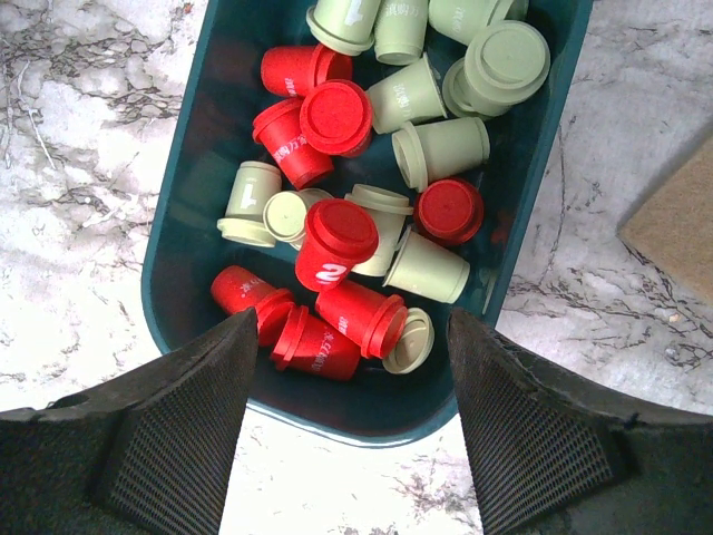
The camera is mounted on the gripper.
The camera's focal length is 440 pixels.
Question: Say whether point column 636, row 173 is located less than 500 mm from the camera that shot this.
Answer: yes

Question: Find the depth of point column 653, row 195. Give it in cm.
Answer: About 21.6 cm from the camera.

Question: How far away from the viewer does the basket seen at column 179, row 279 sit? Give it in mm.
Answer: Estimated at 227 mm.

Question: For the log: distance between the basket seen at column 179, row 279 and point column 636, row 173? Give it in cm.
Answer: approx 24.5 cm

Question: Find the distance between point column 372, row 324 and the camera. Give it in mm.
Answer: Maybe 217 mm.

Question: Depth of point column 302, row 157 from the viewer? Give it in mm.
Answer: Approximately 231 mm.

